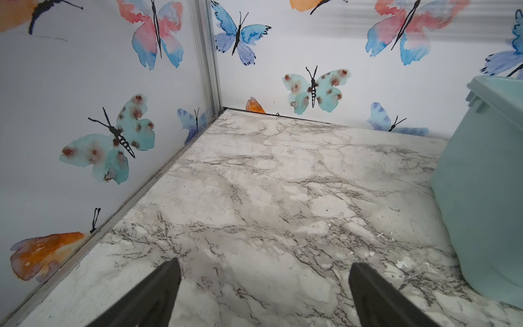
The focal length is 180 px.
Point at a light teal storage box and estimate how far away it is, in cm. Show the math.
Position in the image: (476, 182)
Opposite edges: (476, 76), (476, 291)
Apparent size = 291 - 76 = 215 px
Actual size ~ 21.0 cm
Depth = focal length * actual size / apparent size = 180 * 21.0 / 215 = 17.6 cm
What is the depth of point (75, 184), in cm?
24.0
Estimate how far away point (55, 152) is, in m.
0.217
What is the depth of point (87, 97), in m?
0.238
